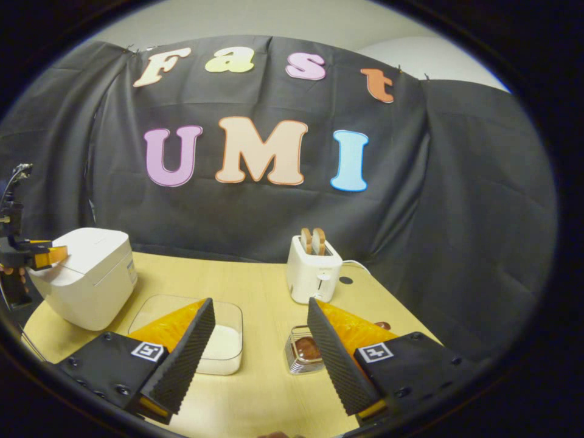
the chopstick holder located at 302,356 compared to the worktop located at 255,292, nearer	chopstick holder
distance camera to the spot at pixel 228,226 (mm)	781
depth to the spot at pixel 165,161 (mm)	653
depth reading for the spot at pixel 212,128 (mm)	651
